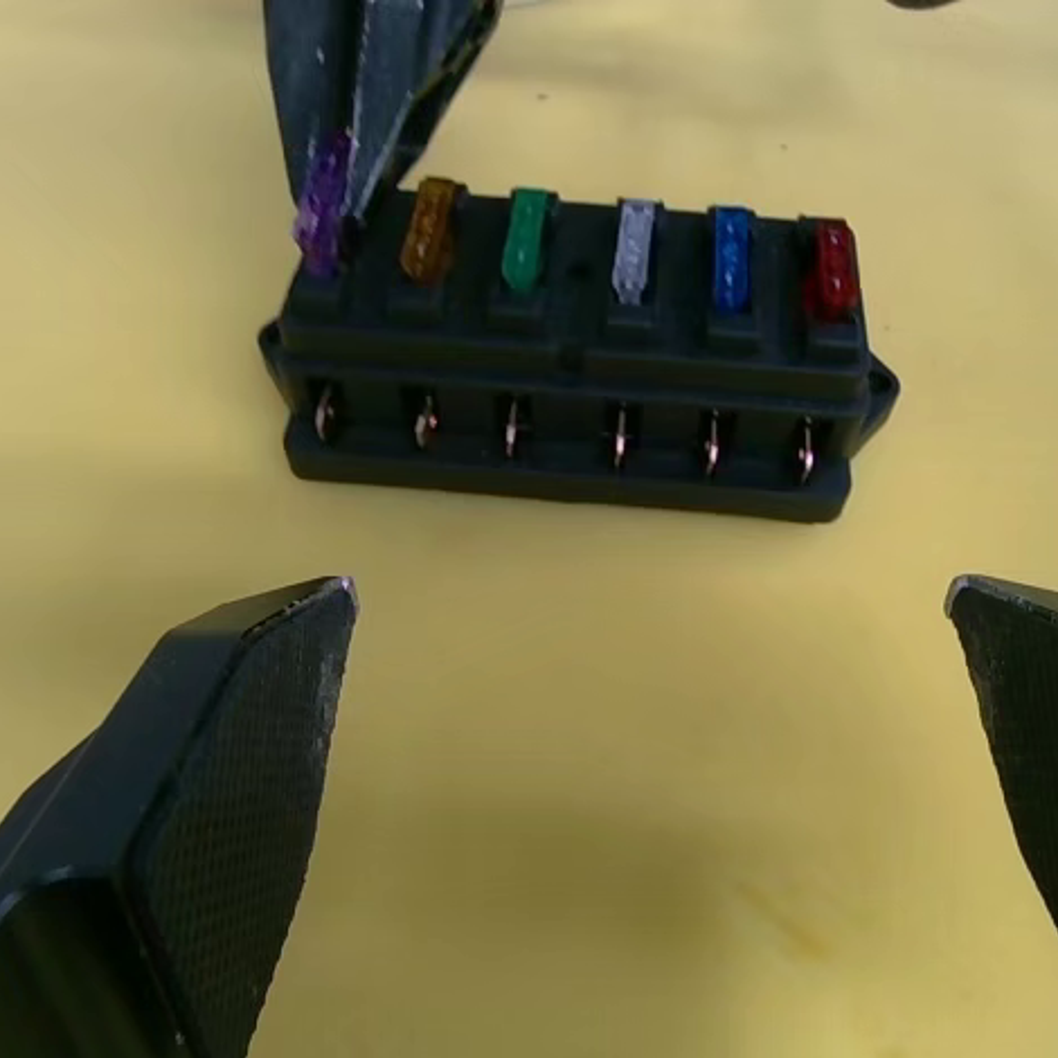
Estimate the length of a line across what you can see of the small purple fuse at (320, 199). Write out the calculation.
Actual size ≈ 1.8 cm
Edge pixels: (314, 273), (325, 149)
Size in the image = √((325 − 314)² + (273 − 149)²) = 124 px
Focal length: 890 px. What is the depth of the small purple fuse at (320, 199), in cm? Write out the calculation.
Distance from the camera = focal length × actual size ÷ size in the image = 890 × 1.8 ÷ 124 = 12.9 cm
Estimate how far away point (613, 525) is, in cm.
15.8
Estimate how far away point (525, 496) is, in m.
0.156
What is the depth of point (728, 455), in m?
0.150
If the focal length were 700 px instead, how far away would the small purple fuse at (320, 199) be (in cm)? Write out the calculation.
Distance from the camera = focal length × actual size ÷ size in the image = 700 × 1.8 ÷ 124 = 10.2 cm
